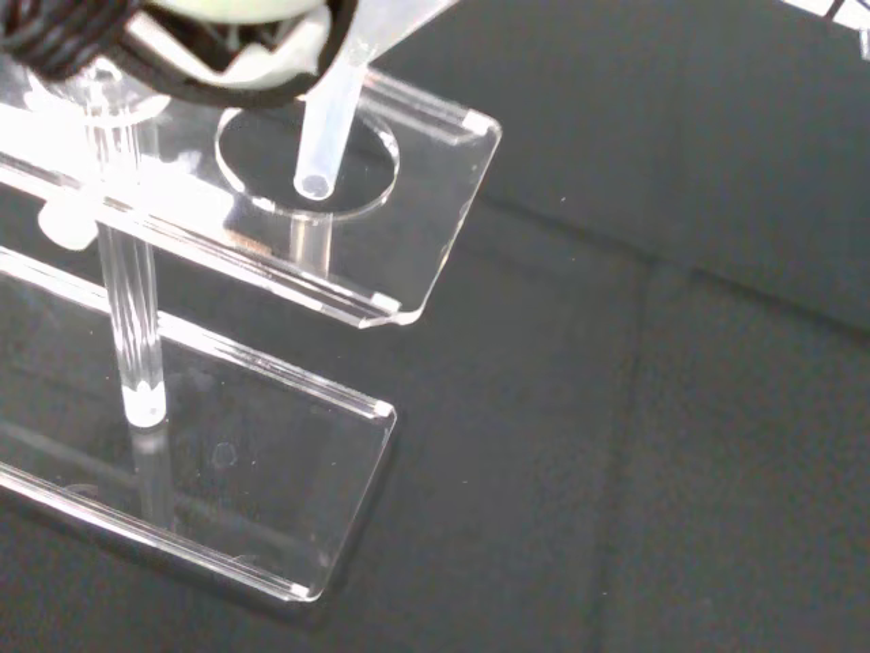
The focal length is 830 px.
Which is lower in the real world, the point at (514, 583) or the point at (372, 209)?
the point at (514, 583)
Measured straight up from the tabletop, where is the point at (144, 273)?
approx. 107 mm
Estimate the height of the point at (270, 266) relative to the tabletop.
approx. 183 mm
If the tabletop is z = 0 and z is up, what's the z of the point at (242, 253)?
approx. 183 mm
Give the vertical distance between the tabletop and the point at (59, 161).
approx. 183 mm
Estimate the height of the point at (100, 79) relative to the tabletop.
approx. 191 mm
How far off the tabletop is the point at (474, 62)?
approx. 0 mm
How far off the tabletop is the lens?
approx. 337 mm
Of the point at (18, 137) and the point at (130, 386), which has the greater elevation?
the point at (18, 137)
